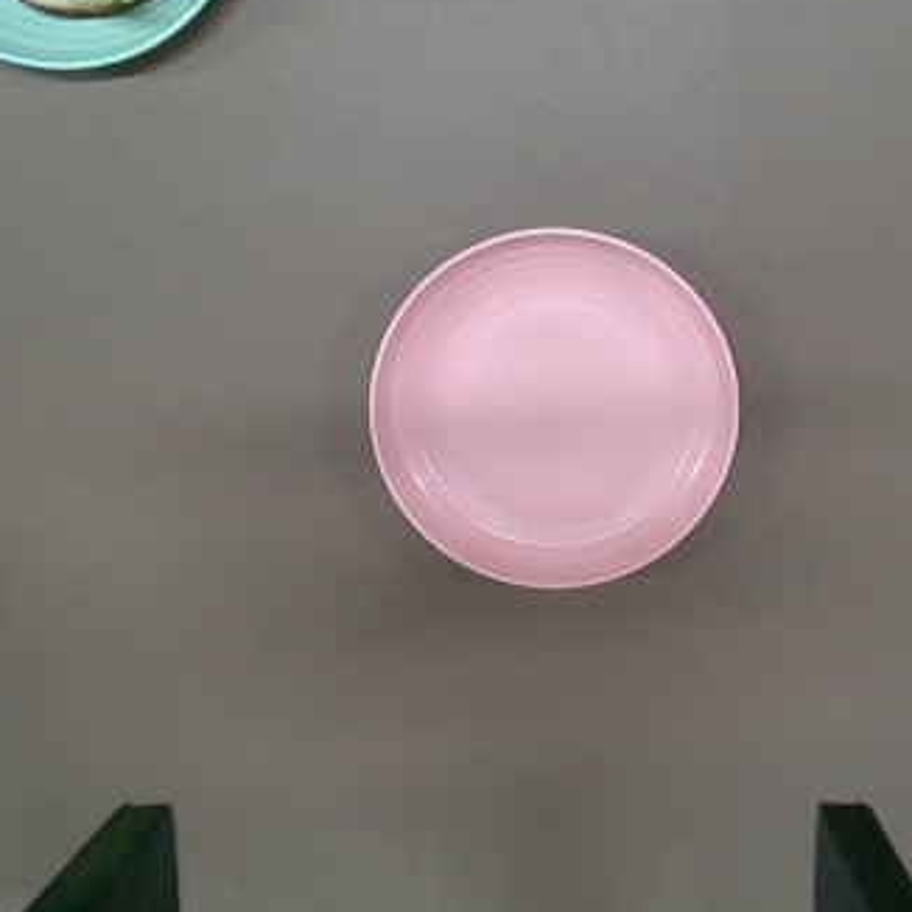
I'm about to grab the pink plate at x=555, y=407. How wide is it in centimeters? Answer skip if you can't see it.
Approximately 19.8 centimeters.
